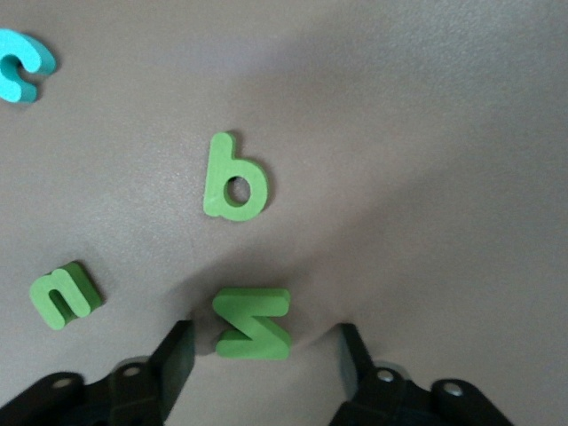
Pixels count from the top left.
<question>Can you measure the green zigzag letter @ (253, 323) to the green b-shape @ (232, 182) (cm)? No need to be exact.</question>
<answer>6</answer>
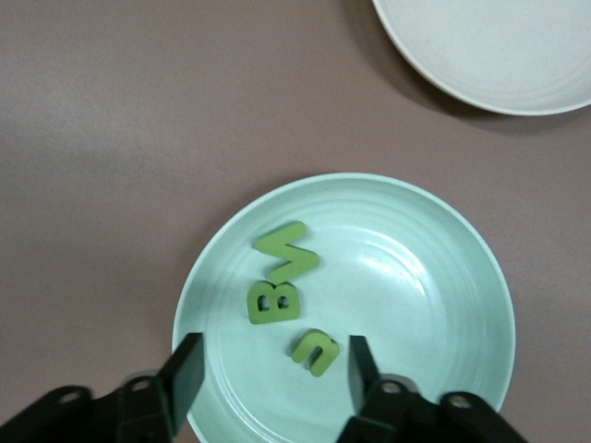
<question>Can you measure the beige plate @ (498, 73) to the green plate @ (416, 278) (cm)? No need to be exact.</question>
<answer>14</answer>
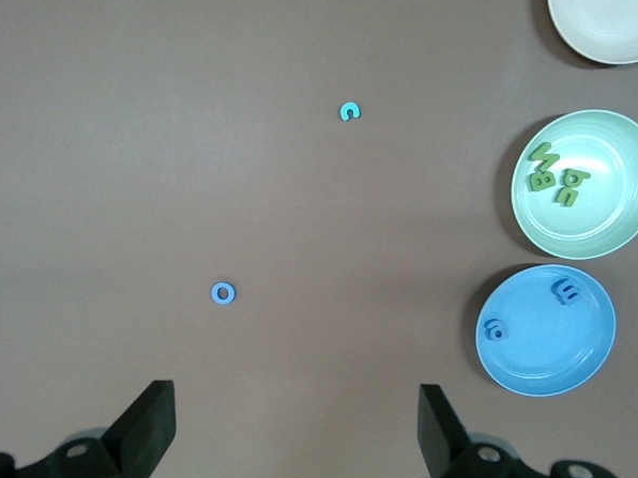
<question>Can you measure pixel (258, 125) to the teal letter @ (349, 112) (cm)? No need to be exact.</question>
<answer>12</answer>
